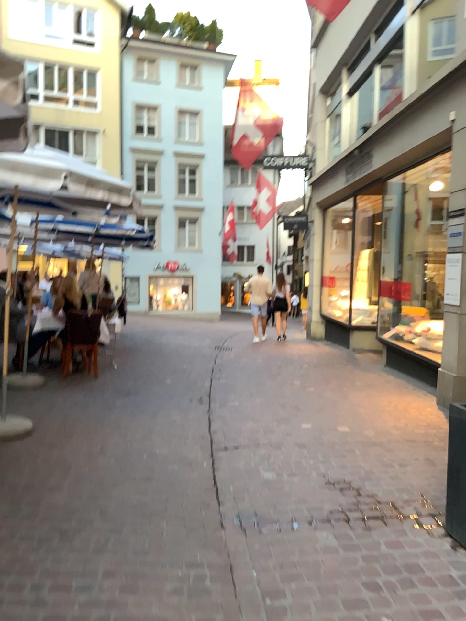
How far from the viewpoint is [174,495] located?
10.6 feet

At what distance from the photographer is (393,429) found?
180 inches

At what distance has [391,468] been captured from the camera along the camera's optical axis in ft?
12.1

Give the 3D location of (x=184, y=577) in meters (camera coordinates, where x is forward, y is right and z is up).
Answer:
(2.36, -0.22, -1.24)

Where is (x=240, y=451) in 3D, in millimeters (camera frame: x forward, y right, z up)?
(4082, 65, -1161)

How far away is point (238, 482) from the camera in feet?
11.4

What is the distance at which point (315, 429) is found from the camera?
4.61m

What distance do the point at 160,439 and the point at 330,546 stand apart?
199 centimetres

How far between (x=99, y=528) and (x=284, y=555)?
0.98 meters

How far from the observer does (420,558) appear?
2551mm

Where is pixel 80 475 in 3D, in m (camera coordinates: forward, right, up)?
(3.45, -1.01, -1.14)

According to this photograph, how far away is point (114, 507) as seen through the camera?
3.02 metres

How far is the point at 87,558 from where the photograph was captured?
2.47m

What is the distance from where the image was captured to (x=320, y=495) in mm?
3266
